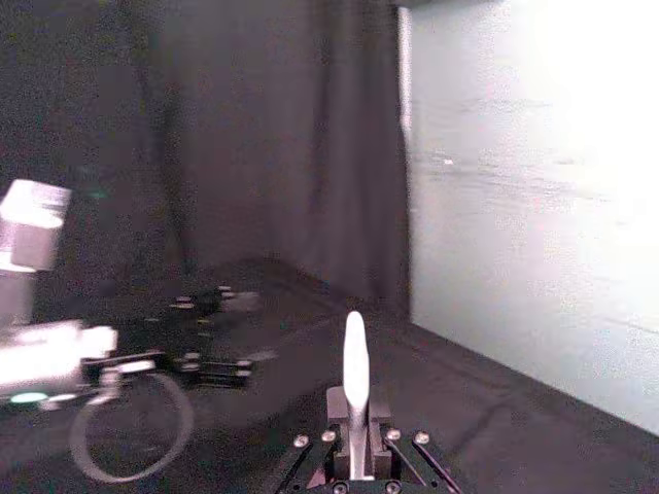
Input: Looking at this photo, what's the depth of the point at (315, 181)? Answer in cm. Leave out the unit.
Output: 85.3
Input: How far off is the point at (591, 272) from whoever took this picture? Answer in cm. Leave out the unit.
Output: 64.5
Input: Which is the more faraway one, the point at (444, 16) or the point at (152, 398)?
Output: point at (444, 16)
